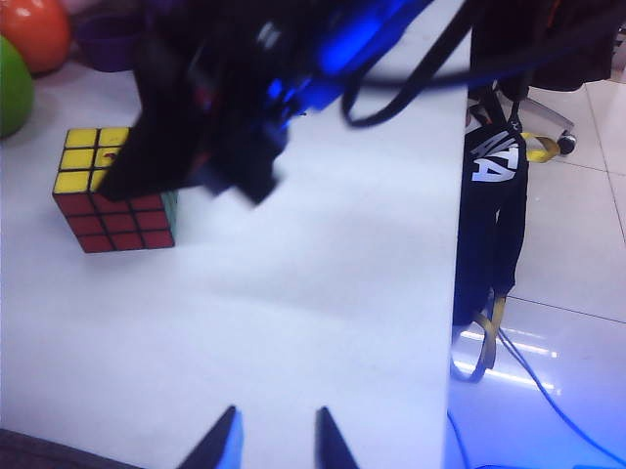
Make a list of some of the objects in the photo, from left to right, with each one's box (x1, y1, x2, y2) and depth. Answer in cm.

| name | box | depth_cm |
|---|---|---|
| green ball | [0, 36, 33, 138] | 32.8 |
| red ball | [0, 0, 70, 72] | 36.1 |
| Rubik's cube | [53, 127, 177, 253] | 27.3 |
| purple cup | [74, 15, 145, 72] | 39.1 |

